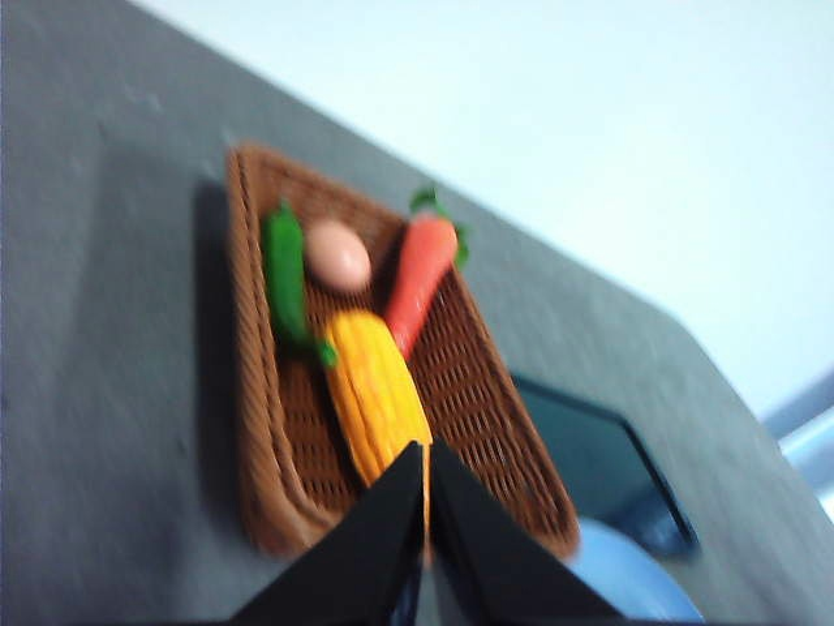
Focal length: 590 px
### For this frame, decide whether the end effector is aligned with the green vegetable at (282,238) to within 0.05 meters.
A. Yes
B. No
B

### For this frame, decide whether the end effector is aligned with the carrot to within 0.02 meters.
A. Yes
B. No
B

### Forward distance along the tool axis, fingertips to the green vegetable at (282,238)?
A. 0.19 meters
B. 0.28 meters
B

### How far past the fingertips, in the pointing direction, is the carrot?
A. 0.14 meters
B. 0.09 meters
C. 0.34 meters
D. 0.22 meters
C

